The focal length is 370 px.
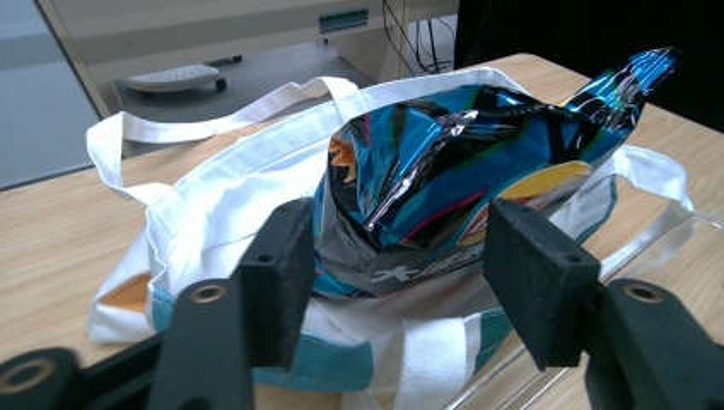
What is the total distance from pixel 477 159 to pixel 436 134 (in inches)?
1.18

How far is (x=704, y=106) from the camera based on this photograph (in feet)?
3.345

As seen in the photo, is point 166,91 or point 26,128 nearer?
point 26,128

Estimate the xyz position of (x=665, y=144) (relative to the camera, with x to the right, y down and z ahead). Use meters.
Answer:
(0.352, -0.069, 0.423)

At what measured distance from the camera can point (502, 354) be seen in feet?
0.790

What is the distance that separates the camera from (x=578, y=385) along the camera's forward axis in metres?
0.225

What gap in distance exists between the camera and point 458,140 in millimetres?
100

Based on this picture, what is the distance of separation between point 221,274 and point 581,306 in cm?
24.0

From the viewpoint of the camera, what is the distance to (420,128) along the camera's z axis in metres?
0.098

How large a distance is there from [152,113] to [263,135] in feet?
5.199

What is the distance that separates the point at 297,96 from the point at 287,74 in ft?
5.384

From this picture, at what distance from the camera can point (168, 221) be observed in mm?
237

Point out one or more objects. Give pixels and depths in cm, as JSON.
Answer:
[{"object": "snack bag", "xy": [444, 161], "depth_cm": 9.9}, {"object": "tote bag", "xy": [212, 197], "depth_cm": 27.5}]

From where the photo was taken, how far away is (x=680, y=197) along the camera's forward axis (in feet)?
0.721

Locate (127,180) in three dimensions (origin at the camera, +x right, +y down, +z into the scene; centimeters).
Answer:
(-23.8, -2.4, 37.5)

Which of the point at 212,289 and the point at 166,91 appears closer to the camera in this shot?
the point at 212,289

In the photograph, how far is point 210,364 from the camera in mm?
51
